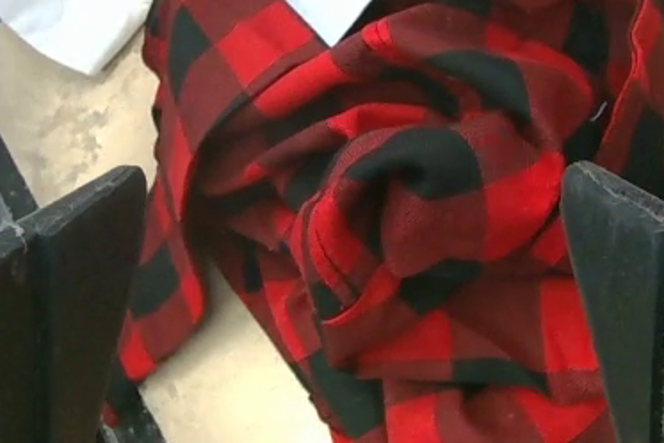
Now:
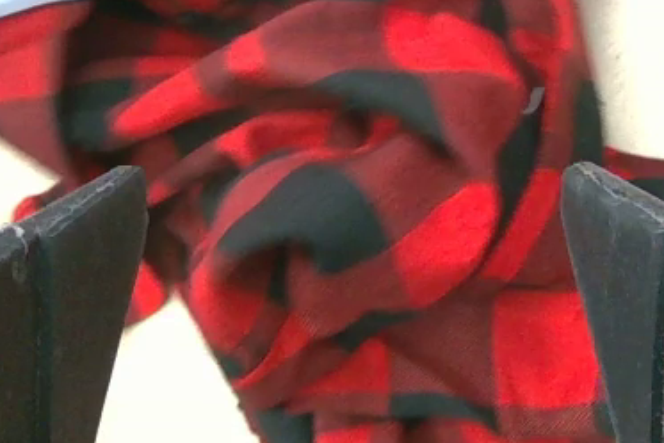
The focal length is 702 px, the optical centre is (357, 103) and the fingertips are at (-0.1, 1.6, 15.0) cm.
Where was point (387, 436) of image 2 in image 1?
[450, 401]
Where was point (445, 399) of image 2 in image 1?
[503, 364]
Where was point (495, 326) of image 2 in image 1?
[542, 303]
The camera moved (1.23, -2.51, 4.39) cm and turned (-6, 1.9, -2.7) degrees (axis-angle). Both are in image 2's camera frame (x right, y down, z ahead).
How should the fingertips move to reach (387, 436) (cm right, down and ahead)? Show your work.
Match in image 1: (450, 401)
Lens distortion: small
Corrected for the turn = (450, 401) rotated by (6, -1.9, 2.7) degrees = (411, 320)
Shift in y = 320 − 436 = -116 px
Pixels from centre = 320 − 103 = 217 px
Depth = (focal length × move down − pixels from centre × move ahead) ÷ shift = (702 × (-2.51) − 217 × 4.39) ÷ (-116) = (-1762.02 − 952.63) ÷ (-116) = -2714.65 ÷ (-116) = 23.4 cm
Right of the camera = (x − centre x) × depth ÷ focal length = (387 − 357) × 23.4 ÷ 702 = 1.0 cm
Down from the camera = (y − centre y) × depth ÷ focal length = (436 − 103) × 23.4 ÷ 702 = 11.1 cm
Offset = (right, down, depth) − fingertips = (1.0, 11.1, 23.4) − (-0.1, 1.6, 15.0) = (1.1, 9.5, 8.4) cm
Between the fingers? no
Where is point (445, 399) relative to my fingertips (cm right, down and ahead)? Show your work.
Match in image 1: (503, 364)
Lens distortion: small
Corrected for the turn = (503, 364) rotated by (6, -1.9, 2.7) degrees = (464, 288)
Shift in y = 288 − 399 = -111 px
Pixels from centre = 288 − 103 = 185 px
Depth = (focal length × move down − pixels from centre × move ahead) ÷ shift = (702 × (-2.51) − 185 × 4.39) ÷ (-111) = (-1762.02 − 812.15) ÷ (-111) = -2574.17 ÷ (-111) = 23.2 cm
Right of the camera = (x − centre x) × depth ÷ focal length = (445 − 357) × 23.2 ÷ 702 = 2.9 cm
Down from the camera = (y − centre y) × depth ÷ focal length = (399 − 103) × 23.2 ÷ 702 = 9.8 cm
Offset = (right, down, depth) − fingertips = (2.9, 9.8, 23.2) − (-0.1, 1.6, 15.0) = (3.0, 8.2, 8.2) cm
Between the fingers? no
